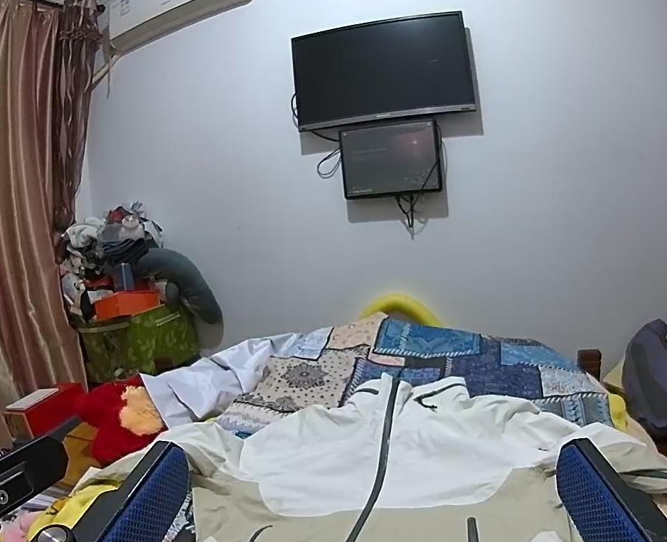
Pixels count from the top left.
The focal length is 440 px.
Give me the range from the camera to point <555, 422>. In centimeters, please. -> 56.7
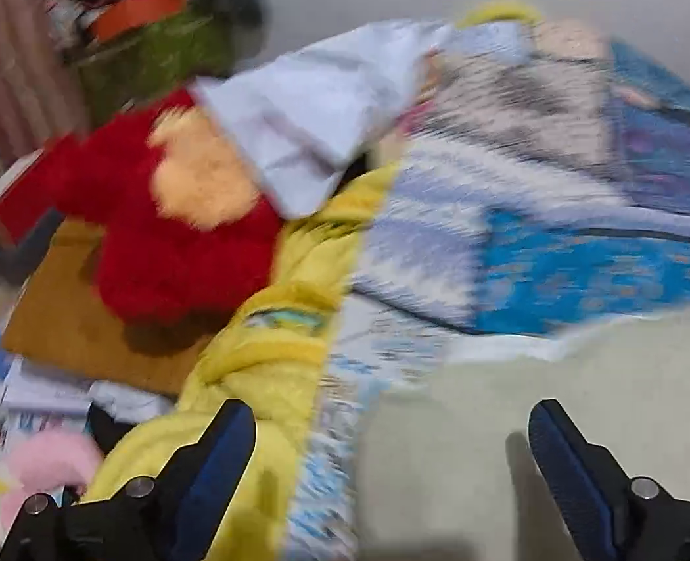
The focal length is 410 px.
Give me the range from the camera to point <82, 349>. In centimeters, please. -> 34.2
